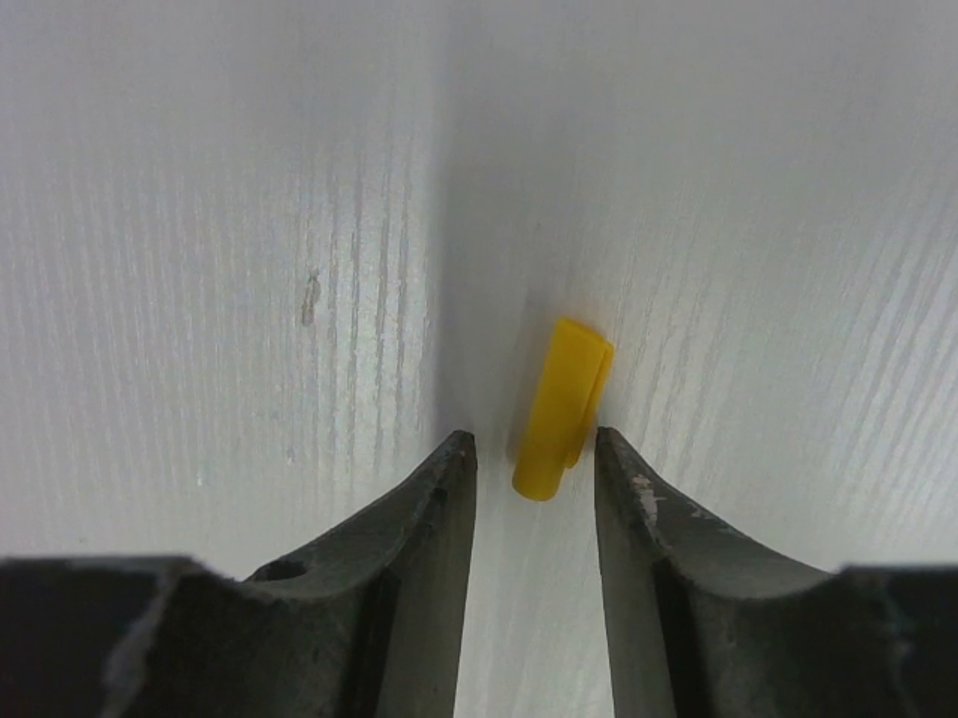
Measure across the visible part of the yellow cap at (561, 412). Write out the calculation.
True size ≈ 1.4 cm
Edges: (532, 403), (591, 422)
Apparent size = √((591 - 532)² + (422 - 403)²) = 62 px
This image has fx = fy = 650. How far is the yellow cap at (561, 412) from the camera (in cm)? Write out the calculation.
Distance = focal length · true size / apparent size = 650 · 1.4 / 62 = 14.7 cm
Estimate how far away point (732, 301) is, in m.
0.141
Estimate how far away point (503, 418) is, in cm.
14.9
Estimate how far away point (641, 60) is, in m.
0.123
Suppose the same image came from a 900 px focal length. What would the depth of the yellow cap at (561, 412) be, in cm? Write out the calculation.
Distance = focal length · true size / apparent size = 900 · 1.4 / 62 = 20.3 cm
